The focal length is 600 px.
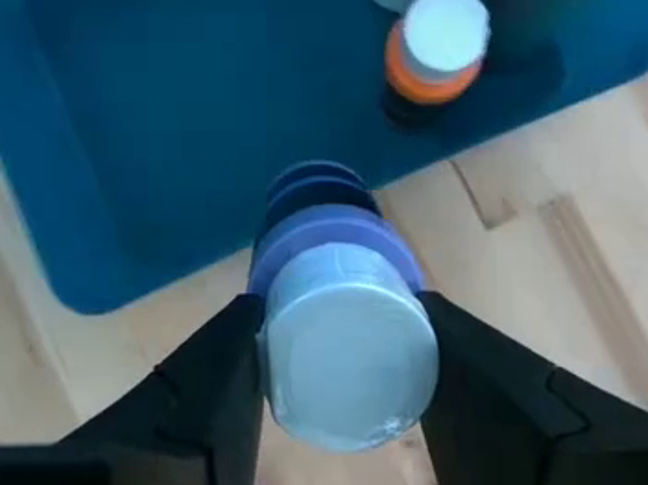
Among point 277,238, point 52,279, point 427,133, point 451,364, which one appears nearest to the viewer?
point 451,364

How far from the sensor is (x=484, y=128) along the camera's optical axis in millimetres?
287

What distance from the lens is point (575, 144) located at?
28.9 centimetres

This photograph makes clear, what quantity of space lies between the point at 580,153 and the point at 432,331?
0.757 ft

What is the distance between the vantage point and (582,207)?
0.29 metres

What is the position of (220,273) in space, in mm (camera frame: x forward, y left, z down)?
(297, 51, 15)

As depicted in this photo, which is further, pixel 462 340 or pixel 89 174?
pixel 89 174

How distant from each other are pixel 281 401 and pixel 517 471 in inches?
1.39

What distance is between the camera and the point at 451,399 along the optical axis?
0.280 feet

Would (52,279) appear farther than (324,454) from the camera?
No

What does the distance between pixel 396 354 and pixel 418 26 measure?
13.3 cm

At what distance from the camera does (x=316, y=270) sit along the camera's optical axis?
0.09 m

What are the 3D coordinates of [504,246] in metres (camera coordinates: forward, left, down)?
(0.291, -0.086, 0.002)

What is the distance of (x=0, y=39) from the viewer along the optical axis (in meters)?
0.27

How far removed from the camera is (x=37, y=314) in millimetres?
299

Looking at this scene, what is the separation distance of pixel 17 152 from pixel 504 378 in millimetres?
231

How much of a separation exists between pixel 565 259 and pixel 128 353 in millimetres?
218

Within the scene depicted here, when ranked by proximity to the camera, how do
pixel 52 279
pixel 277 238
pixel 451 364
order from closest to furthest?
pixel 451 364
pixel 277 238
pixel 52 279

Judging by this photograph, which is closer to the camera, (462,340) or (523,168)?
(462,340)

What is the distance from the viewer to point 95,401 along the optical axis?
0.30 meters

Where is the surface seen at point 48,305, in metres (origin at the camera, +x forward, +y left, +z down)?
(0.299, 0.140, 0.032)

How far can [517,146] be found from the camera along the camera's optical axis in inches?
11.42

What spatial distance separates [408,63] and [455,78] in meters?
0.02
